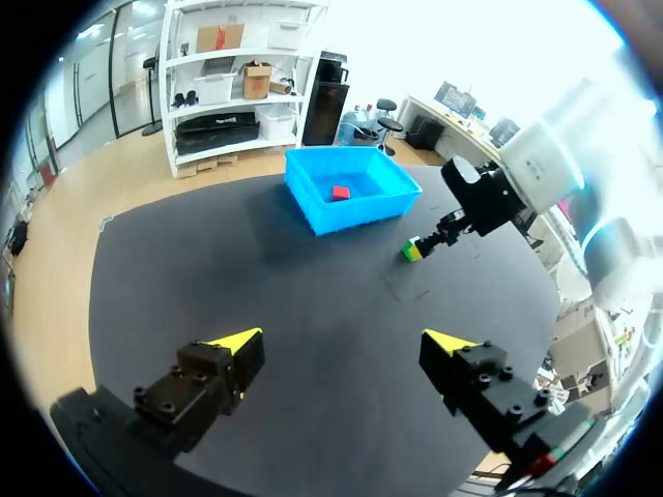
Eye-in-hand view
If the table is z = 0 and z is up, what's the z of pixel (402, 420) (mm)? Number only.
0
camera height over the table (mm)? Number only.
268
